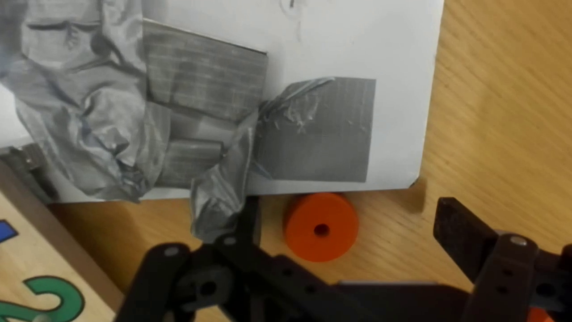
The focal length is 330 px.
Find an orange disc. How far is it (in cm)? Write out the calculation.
Location: (320, 219)
Opposite edges: (283, 227), (358, 227)
Size in the image = 358 - 283 = 75 px
Physical size ~ 3.5 cm
Depth = focal length * physical size / size in the image = 330 * 3.5 / 75 = 15.4 cm
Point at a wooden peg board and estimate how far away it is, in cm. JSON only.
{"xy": [56, 287], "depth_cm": 13.4}
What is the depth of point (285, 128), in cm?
13.9
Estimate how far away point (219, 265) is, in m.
0.110
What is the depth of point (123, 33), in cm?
11.2
